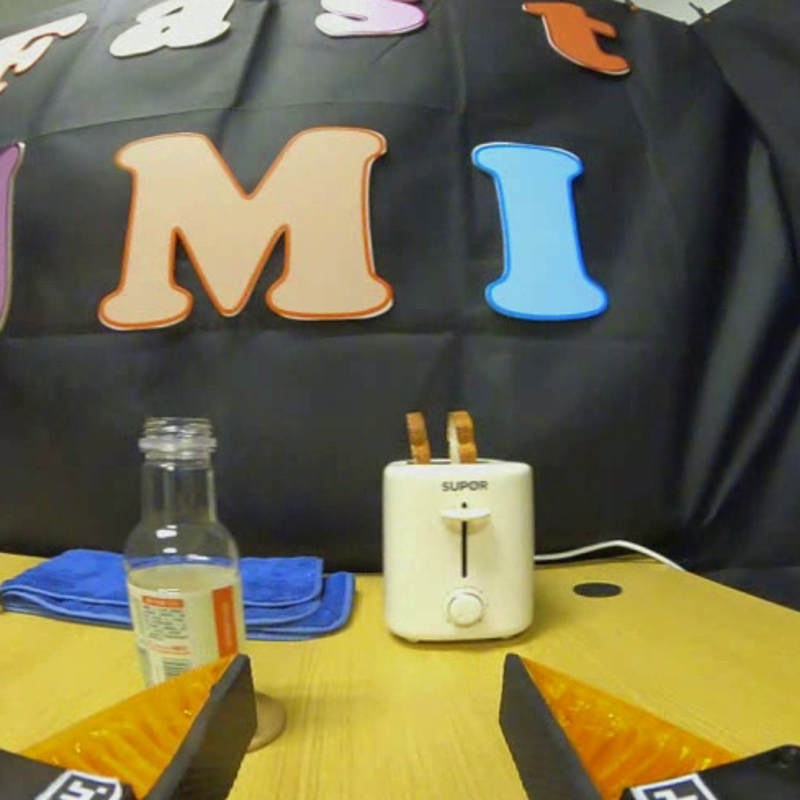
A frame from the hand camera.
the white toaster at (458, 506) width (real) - 11.9 cm
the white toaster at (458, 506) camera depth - 39.0 cm
